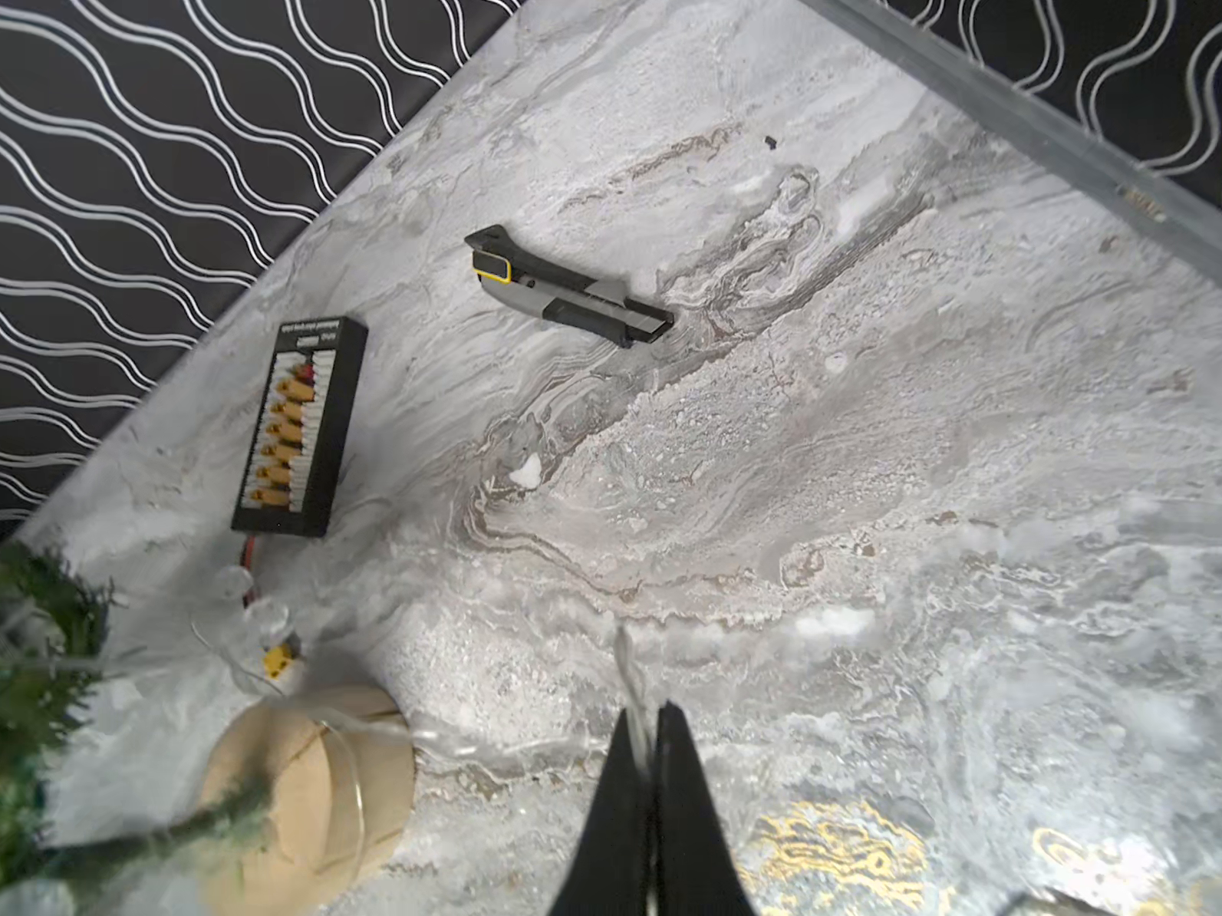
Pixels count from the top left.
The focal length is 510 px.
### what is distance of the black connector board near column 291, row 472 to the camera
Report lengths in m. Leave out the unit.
0.345

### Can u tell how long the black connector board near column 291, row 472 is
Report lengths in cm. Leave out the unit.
14.2

